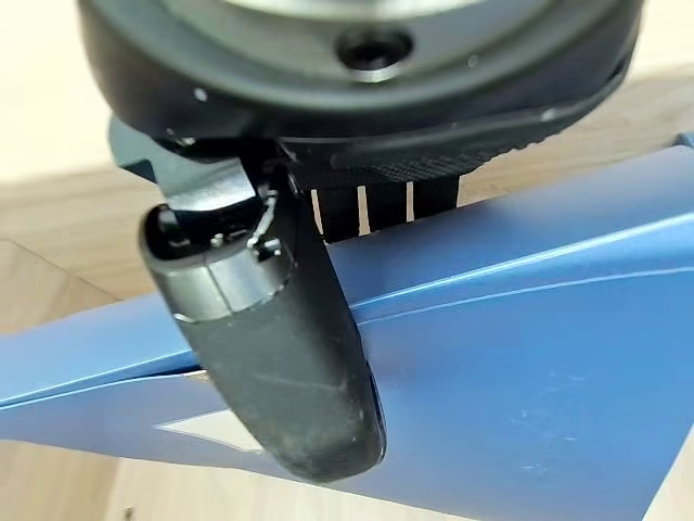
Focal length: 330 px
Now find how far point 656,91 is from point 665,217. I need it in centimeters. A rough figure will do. They're about 12 centimeters apart.
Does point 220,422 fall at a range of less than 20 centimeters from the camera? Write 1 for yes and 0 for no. 1
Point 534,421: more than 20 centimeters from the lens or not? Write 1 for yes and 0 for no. 0
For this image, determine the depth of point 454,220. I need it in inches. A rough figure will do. The depth is 4 inches.
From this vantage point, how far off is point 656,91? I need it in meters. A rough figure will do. It's 0.14 meters away.
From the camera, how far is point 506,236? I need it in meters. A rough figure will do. Roughly 0.08 meters from the viewpoint.
